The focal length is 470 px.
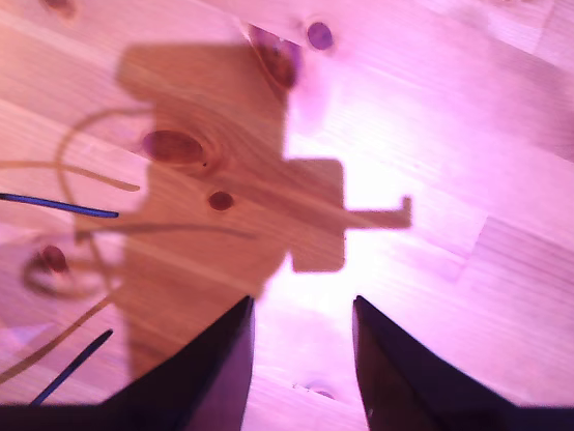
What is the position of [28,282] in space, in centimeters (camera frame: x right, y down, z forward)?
(-15.2, 3.9, 28.0)

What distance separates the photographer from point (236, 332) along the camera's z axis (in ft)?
0.35

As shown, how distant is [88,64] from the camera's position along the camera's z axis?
10.54 inches

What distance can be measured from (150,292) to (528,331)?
22.9 centimetres

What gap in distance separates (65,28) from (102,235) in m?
0.12

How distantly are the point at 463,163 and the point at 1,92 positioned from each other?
10.55 inches

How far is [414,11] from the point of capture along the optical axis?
265 mm

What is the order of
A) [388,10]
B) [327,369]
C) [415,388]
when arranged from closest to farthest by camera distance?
1. [415,388]
2. [388,10]
3. [327,369]

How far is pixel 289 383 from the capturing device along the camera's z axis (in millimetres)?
287

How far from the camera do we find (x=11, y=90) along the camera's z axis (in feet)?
0.88

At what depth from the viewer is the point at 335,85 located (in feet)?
0.88

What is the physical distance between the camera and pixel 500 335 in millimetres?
284

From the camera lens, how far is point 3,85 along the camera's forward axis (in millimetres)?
269

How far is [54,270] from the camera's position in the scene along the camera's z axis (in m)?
0.28

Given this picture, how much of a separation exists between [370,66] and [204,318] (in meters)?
0.18

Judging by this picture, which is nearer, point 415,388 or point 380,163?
point 415,388

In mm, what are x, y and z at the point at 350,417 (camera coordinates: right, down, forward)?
(39, 124, 289)

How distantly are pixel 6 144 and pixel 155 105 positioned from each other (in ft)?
0.29

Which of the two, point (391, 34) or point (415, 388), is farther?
point (391, 34)

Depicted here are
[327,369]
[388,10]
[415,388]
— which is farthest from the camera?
[327,369]

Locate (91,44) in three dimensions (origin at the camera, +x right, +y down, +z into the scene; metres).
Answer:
(-0.110, -0.096, 0.267)

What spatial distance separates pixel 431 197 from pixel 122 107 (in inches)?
7.34
